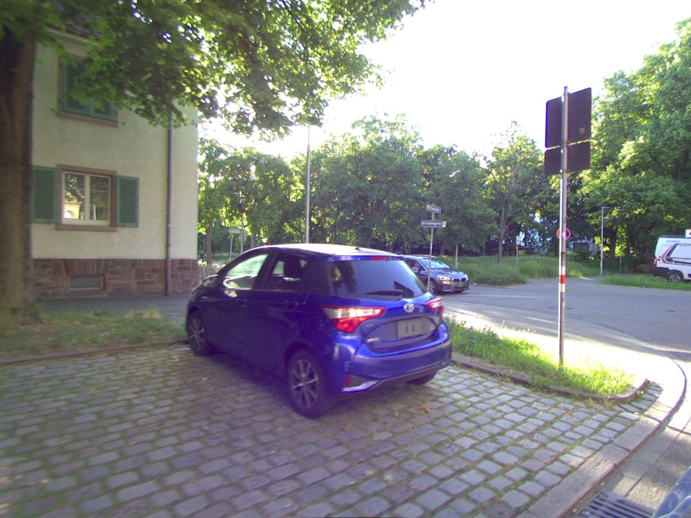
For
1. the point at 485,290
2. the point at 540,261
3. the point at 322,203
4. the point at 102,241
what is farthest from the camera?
the point at 322,203

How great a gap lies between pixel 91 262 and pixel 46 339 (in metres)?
6.14

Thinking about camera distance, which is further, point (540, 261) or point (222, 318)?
point (540, 261)

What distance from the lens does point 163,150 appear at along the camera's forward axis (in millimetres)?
12641

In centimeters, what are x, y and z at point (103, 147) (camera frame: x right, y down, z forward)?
(-648, -288, 1169)

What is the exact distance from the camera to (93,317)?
7752 millimetres

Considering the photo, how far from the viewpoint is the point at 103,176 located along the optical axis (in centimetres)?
1182

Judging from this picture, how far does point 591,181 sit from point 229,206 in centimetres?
2682

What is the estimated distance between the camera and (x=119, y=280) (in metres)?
12.0

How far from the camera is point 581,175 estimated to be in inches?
1378

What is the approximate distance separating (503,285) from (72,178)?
19.0 meters

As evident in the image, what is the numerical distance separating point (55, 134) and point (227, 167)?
1549 cm

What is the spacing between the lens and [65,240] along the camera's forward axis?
36.7 ft

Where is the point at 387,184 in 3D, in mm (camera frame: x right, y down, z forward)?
(3180, -5365, 32045)

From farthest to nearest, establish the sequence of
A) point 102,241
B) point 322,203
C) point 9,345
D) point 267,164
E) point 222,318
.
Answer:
point 322,203 → point 267,164 → point 102,241 → point 9,345 → point 222,318

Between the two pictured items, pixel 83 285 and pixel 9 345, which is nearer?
pixel 9 345

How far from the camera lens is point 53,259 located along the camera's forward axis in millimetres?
11016

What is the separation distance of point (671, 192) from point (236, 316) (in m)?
29.5

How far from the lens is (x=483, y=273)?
23445 millimetres

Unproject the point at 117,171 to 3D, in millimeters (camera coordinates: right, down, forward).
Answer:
(-6214, -2296, 11890)

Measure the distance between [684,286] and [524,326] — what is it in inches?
640

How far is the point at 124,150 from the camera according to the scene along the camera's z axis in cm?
1201

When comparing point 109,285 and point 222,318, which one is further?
point 109,285
